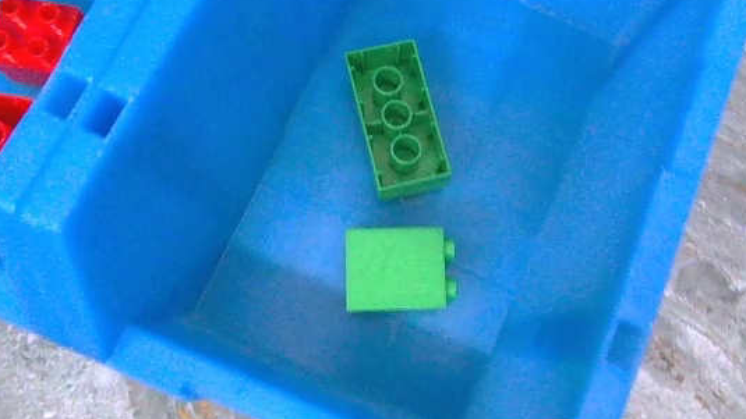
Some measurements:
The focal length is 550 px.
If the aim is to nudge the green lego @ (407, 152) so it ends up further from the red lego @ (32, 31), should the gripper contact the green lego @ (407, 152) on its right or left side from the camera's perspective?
left
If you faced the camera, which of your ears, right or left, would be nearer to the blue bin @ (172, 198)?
right
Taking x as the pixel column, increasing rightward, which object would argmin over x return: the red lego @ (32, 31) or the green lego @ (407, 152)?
the red lego
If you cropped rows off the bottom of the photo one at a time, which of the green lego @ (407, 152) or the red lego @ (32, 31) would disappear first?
the green lego
